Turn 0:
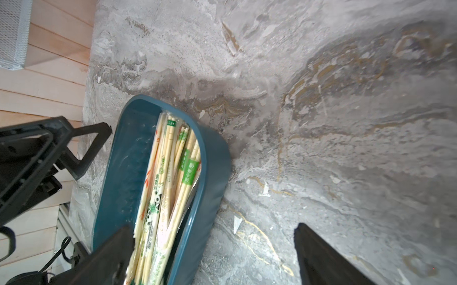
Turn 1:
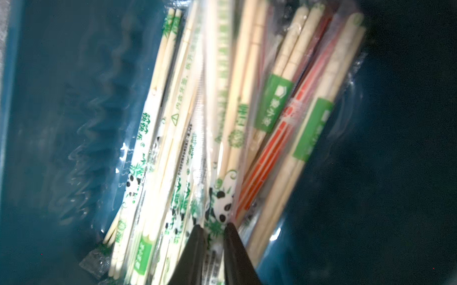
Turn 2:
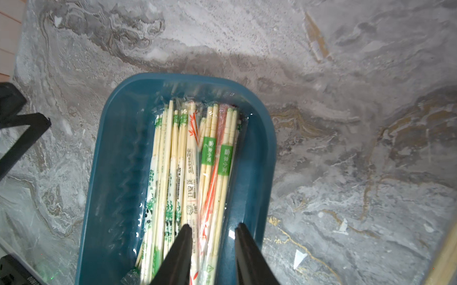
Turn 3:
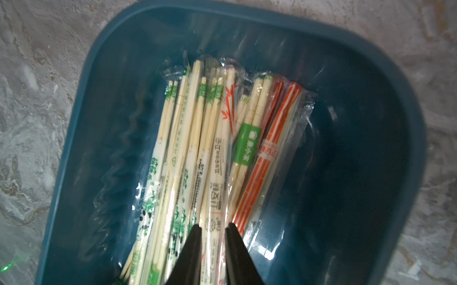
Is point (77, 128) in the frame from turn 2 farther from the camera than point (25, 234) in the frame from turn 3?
Yep.
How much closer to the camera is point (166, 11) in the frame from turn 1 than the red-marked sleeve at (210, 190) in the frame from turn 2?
7.0 cm.
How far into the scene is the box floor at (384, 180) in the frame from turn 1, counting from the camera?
7.9 cm.
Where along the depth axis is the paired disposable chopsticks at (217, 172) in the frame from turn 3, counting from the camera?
12.1 cm.
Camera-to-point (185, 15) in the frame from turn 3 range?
8.7 cm.
